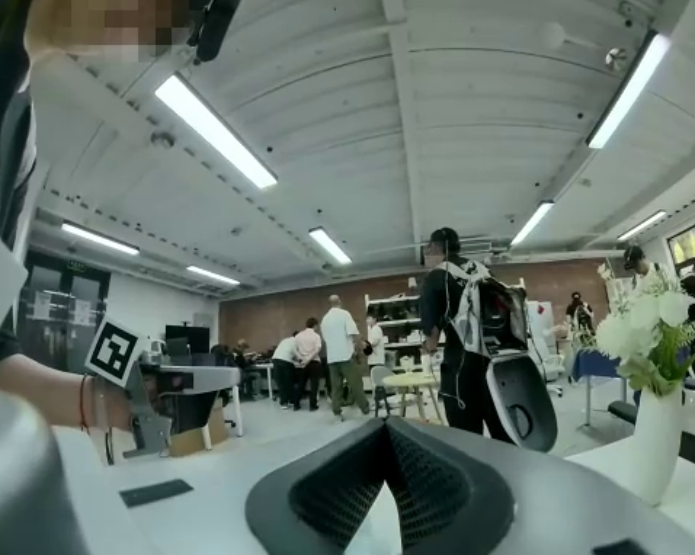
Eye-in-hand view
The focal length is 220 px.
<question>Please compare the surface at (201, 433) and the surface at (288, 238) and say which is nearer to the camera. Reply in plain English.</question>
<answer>Pretty sure it's the surface at (201, 433).</answer>
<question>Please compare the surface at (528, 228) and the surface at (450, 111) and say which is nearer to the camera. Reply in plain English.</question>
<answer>Pretty sure it's the surface at (450, 111).</answer>
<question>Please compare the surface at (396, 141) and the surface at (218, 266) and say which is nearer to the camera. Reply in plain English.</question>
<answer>Pretty sure it's the surface at (396, 141).</answer>
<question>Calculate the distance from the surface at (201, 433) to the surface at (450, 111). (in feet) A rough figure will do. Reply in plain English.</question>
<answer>About 13 feet, straight-line.</answer>
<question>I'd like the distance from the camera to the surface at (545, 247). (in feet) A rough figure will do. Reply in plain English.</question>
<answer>Around 12 feet.</answer>
